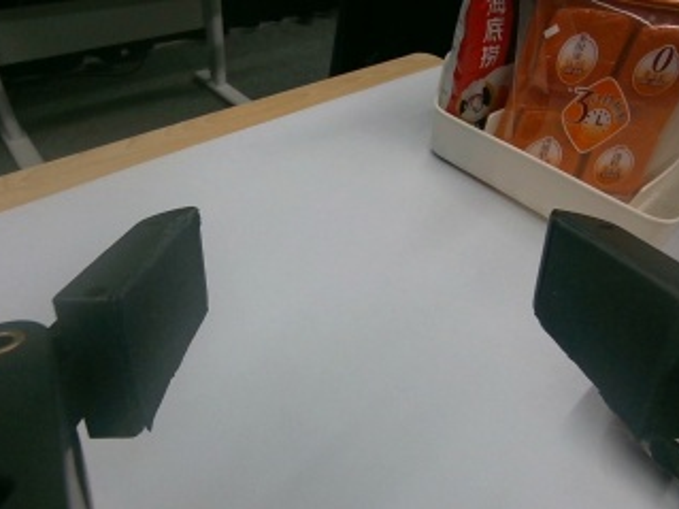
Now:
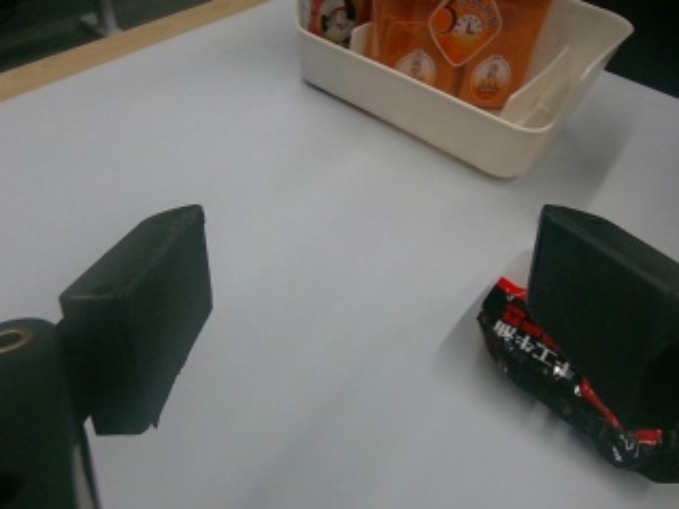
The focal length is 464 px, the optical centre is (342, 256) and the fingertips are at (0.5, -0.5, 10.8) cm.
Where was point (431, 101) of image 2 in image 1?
[553, 180]
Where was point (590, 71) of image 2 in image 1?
out of view
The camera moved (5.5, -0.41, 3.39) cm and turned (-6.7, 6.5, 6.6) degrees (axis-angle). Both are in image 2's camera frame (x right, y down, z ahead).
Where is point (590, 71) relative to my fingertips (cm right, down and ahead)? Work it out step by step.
Match in image 1: out of view, so can't triangulate
Estimated depth ≈ 29.4 cm
Right of the camera ≈ 15.9 cm
Down from the camera ≈ -11.8 cm
From the fingertips = (right, down, depth) - fingertips = (15.9, -11.8, 29.4) - (0.5, -0.5, 10.8) = (15.4, -11.3, 18.6) cm
Between the fingers? no
